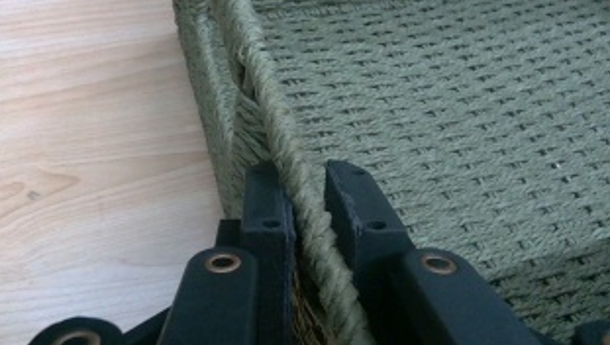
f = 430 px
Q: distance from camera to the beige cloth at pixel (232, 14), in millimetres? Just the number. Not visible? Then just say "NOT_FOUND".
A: NOT_FOUND
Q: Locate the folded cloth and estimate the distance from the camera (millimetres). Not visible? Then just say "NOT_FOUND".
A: NOT_FOUND
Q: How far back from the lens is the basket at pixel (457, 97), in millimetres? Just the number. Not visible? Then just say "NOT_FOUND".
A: 257
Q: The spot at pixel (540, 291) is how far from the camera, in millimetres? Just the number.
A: 193
